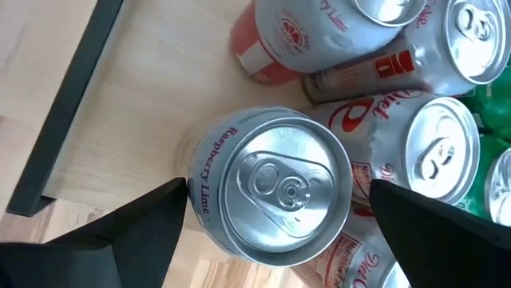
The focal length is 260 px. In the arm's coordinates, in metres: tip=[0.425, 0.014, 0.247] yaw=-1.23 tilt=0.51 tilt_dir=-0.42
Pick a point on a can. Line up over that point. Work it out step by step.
Can: pixel (275, 188)
Going straight down, the gripper lands at: (285, 187)
Gap right in the image ~ -0.010 m
Gap up in the image ~ 0.002 m
Image right, in the arm's axes = (cos(yaw), sin(yaw)) = (cos(-1.23), sin(-1.23)) = (0.334, -0.942)
Image up, in the arm's axes = (-sin(yaw), cos(yaw)) = (0.942, 0.334)
Move = gap right * image right + gap up * image up = -0.010 * (0.334, -0.942) + 0.002 * (0.942, 0.334) = (-0.001, 0.010) m
Target = tip + move = (0.425, 0.014) + (-0.001, 0.010) = (0.424, 0.024) m
Length of the move = sqrt((-0.001)**2 + 0.010**2) = 0.010 m
Lined up before the move (within 0.02 m)? 0.010 < 0.02, so yes
